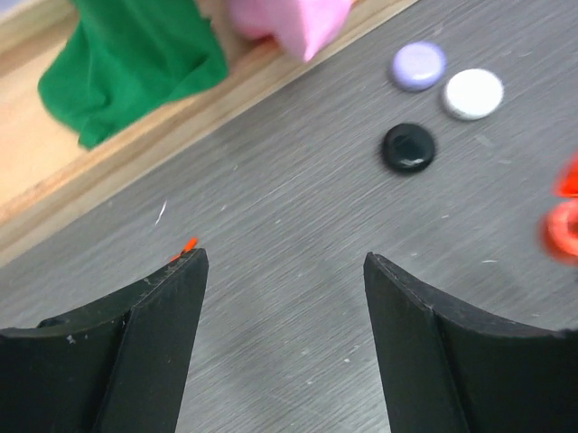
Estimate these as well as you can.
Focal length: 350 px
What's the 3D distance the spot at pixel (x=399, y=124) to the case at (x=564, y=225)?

They're about 0.222 meters apart.

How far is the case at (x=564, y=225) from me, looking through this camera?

That's 0.116 meters.

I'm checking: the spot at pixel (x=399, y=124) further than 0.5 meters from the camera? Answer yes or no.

no

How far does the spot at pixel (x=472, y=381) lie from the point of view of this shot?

0.062 meters from the camera.

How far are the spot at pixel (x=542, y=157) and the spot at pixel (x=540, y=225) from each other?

The distance is about 0.066 meters.

